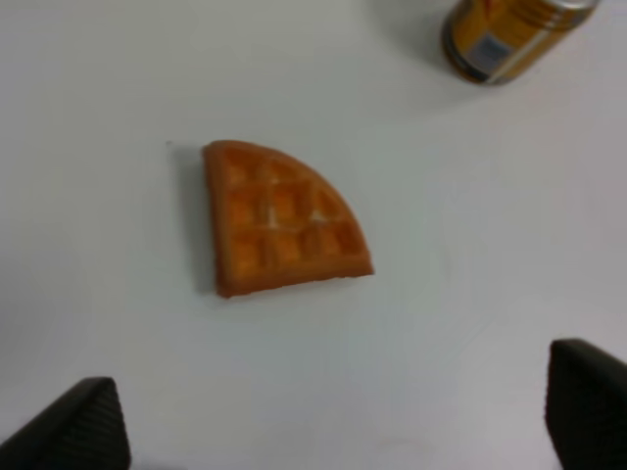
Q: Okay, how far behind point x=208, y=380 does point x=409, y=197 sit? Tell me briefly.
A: Roughly 5 cm farther from the camera.
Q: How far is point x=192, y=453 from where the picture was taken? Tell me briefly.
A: Depth: 26 cm.
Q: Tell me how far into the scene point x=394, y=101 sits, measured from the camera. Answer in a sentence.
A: It's 34 cm away.
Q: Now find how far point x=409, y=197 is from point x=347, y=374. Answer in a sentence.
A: It's about 10 cm.
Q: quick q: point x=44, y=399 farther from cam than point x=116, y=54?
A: no
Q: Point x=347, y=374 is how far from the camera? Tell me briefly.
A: Depth: 29 cm.
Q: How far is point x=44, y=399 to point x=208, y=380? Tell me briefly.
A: Looks like 7 cm.
